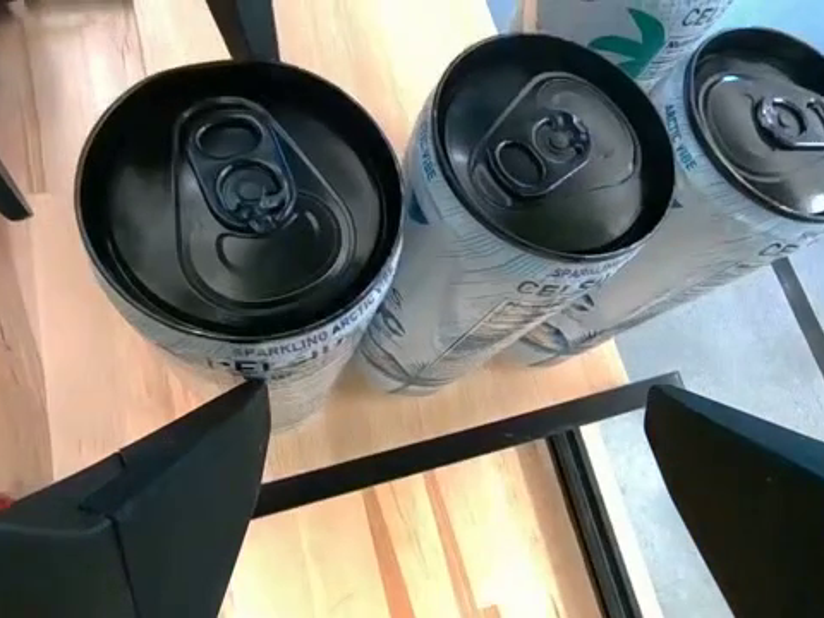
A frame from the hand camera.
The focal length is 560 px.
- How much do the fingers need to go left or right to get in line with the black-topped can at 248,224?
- 4 centimetres left
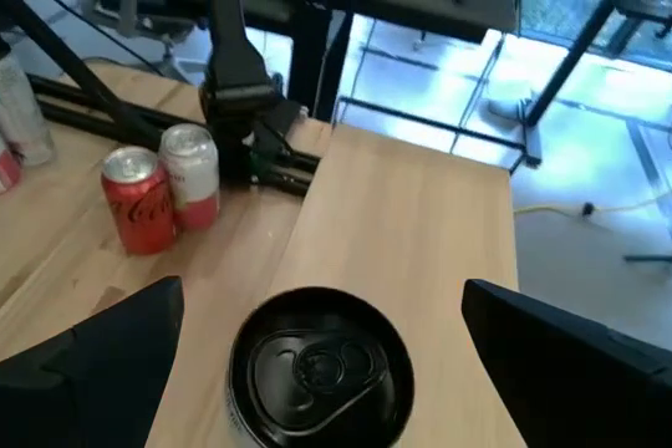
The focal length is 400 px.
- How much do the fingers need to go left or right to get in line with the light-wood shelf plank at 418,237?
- 10 centimetres right
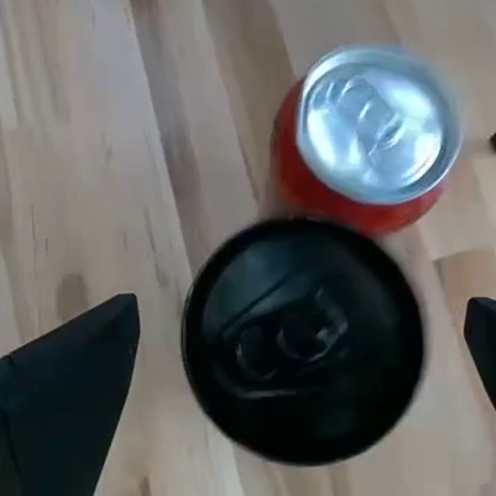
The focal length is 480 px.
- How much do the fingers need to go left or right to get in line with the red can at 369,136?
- 2 centimetres right
